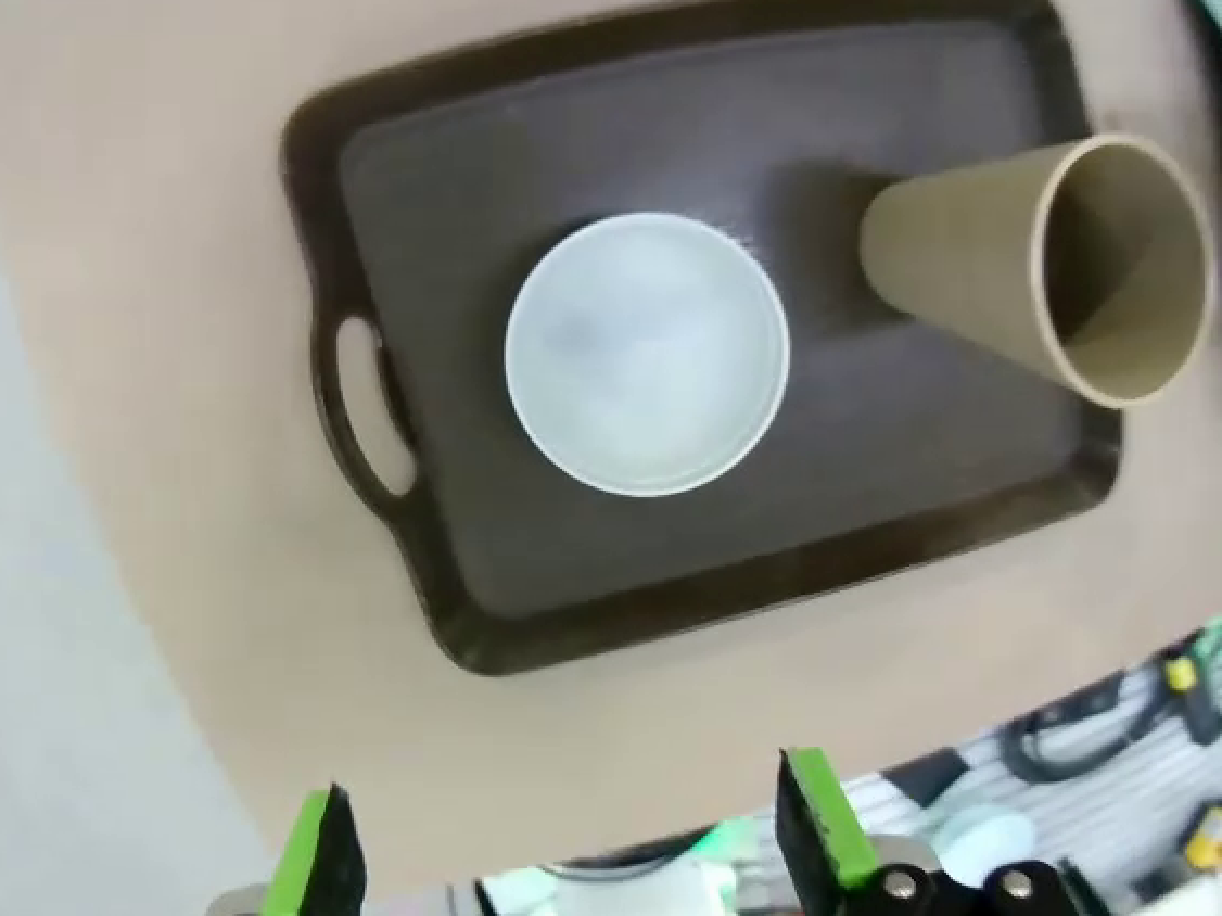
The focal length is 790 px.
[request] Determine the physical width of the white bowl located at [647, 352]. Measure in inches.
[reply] approx. 5.0 inches
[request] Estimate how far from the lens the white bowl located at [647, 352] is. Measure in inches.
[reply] approx. 13.4 inches
